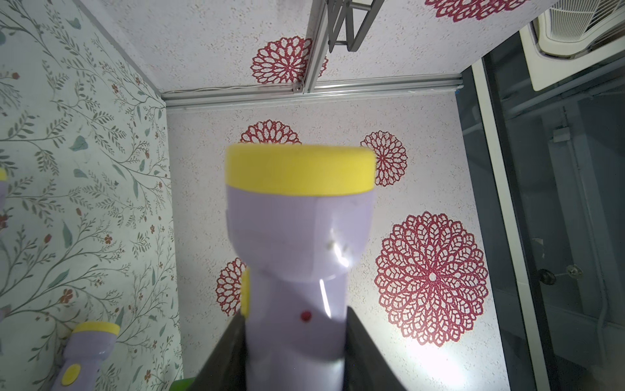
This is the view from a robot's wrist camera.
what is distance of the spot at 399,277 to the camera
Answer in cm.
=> 68.7 cm.
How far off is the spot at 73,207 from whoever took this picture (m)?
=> 0.272 m.
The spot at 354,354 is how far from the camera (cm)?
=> 7.6 cm.
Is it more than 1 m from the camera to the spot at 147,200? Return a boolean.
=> False
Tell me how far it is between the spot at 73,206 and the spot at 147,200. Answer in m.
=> 0.168 m.
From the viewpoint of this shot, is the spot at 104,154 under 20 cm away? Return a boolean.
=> False
